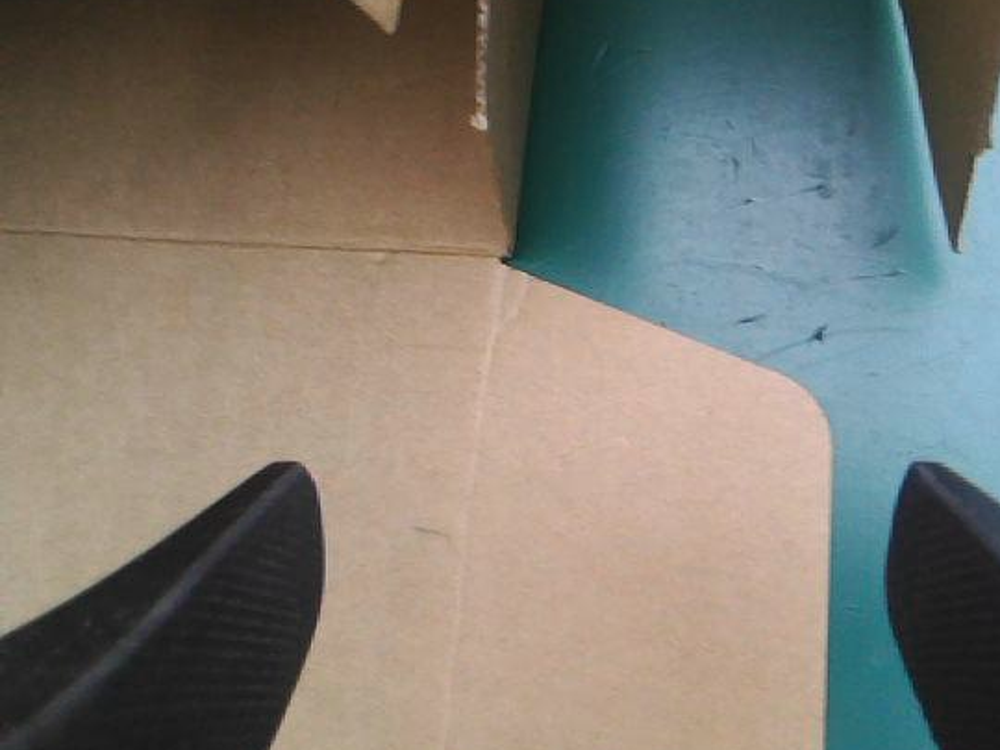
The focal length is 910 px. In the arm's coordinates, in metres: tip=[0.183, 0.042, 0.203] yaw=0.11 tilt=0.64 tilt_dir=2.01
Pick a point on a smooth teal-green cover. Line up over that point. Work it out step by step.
Smooth teal-green cover: pixel (730, 186)
Spot straight below the gripper: (703, 521)
Gap right in the picture ≈ 0.008 m
Gap up in the picture ≈ 0.094 m
Picture right, in the arm's axes = (cos(yaw), sin(yaw)) = (cos(0.11), sin(0.11)) = (0.994, 0.110)
Picture up, in the arm's axes = (-sin(yaw), cos(yaw)) = (-0.110, 0.994)
Move = gap right × picture right + gap up × picture up = 0.008 × (0.994, 0.110) + 0.094 × (-0.110, 0.994) = (-0.002, 0.094) m
Target = tip + move = (0.183, 0.042) + (-0.002, 0.094) = (0.181, 0.136) m
Distance to move = √((-0.002)² + 0.094²) = 0.094 m
Lined up already (within 0.02 m)? 0.094 ≥ 0.02, so no
